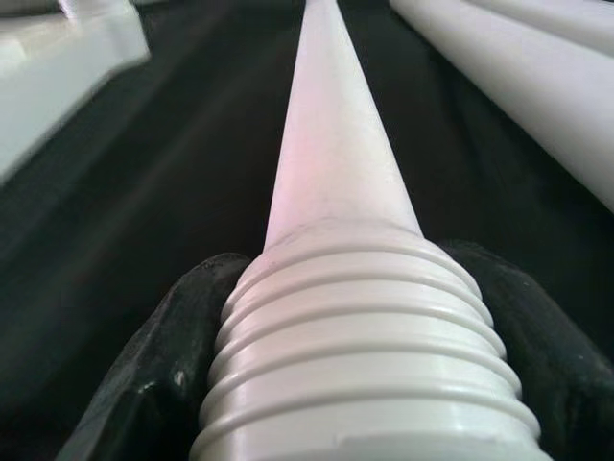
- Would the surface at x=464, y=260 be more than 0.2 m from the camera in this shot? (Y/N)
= N
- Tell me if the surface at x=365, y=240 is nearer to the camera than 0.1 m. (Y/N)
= Y
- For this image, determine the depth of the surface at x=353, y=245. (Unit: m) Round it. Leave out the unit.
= 0.06
